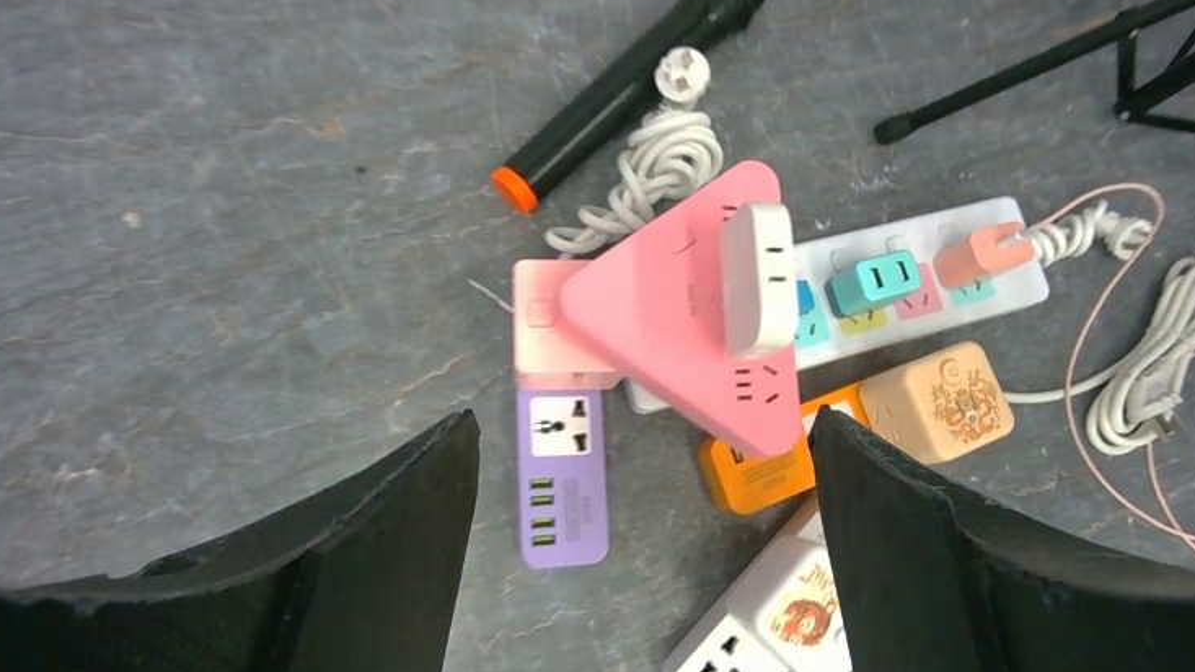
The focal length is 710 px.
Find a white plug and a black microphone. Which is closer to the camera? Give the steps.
White plug: at (757, 274), depth: about 29.2 cm
Black microphone: at (631, 70), depth: about 45.1 cm
Comparison: 29.2 < 45.1
Closer: white plug
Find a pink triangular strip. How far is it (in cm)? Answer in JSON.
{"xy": [674, 315], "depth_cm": 33.9}
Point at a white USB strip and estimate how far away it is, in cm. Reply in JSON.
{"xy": [760, 641], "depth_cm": 36.4}
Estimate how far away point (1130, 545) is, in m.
0.491
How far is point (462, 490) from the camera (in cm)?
13.4
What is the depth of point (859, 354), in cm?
48.1
